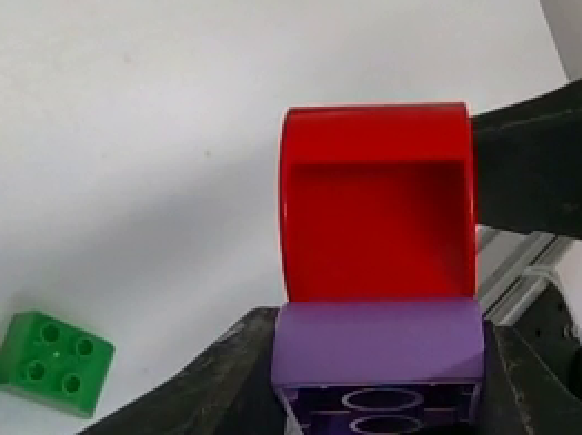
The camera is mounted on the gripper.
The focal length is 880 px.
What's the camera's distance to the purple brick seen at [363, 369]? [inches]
About 5.1 inches
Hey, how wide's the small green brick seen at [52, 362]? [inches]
About 1.7 inches
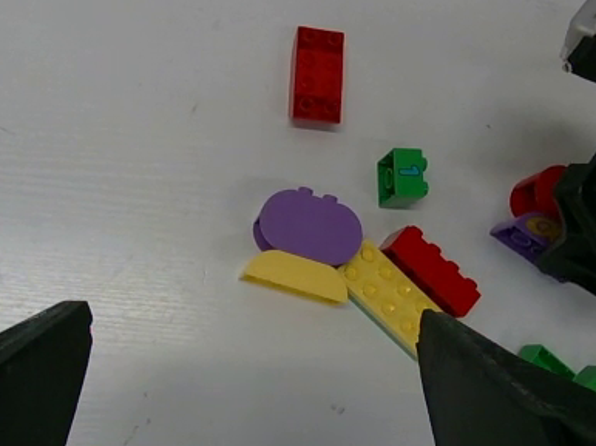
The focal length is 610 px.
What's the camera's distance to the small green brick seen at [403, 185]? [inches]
About 14.8 inches
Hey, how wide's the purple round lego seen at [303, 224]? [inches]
About 1.4 inches
